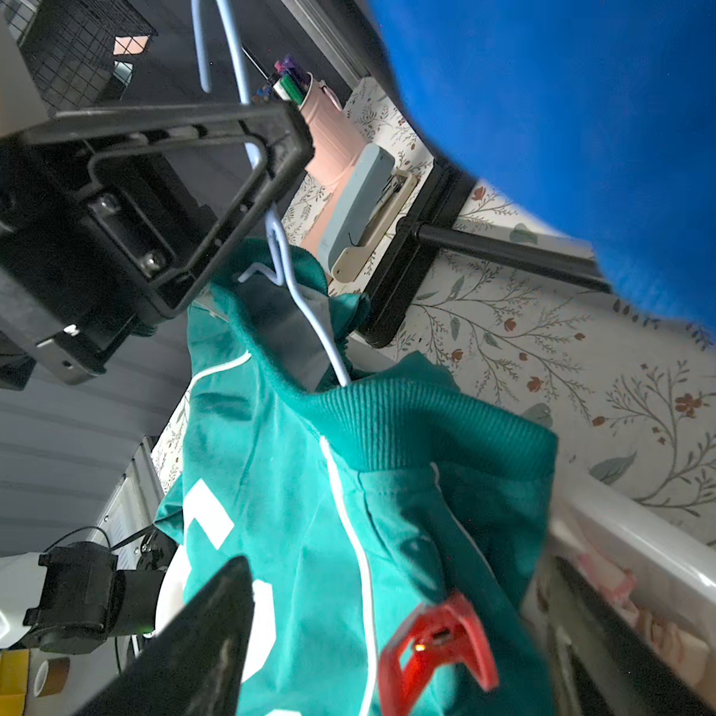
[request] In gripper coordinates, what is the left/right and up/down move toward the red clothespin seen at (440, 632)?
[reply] 11 millimeters to the right, 35 millimeters down.
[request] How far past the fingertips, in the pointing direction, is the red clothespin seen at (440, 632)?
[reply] 9 millimeters.
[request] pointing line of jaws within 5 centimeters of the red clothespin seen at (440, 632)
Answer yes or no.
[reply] Yes.
